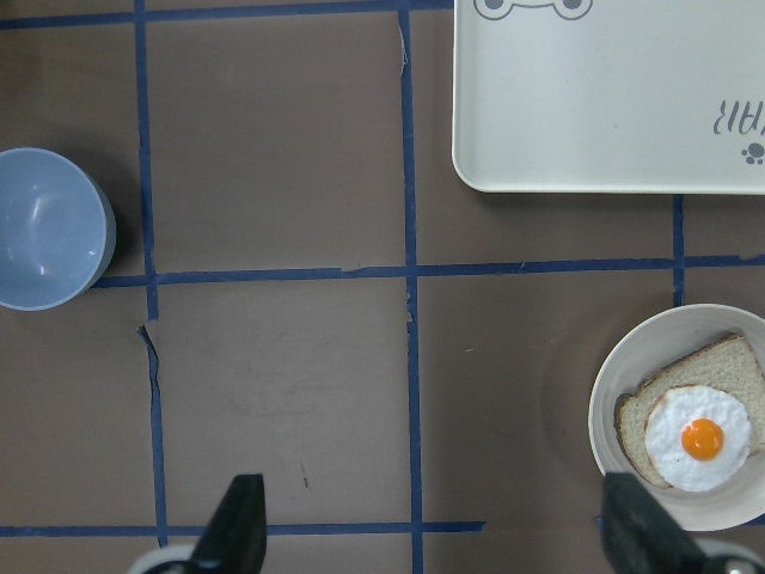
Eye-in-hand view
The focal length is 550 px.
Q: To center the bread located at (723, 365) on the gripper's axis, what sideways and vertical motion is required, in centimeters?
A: 28.2 cm right, then 4.3 cm down
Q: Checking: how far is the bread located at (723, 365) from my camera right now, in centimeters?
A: Roughly 48.1 cm
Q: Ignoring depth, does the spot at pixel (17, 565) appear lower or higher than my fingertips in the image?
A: Lower
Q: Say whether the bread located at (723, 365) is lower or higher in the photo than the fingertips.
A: Higher
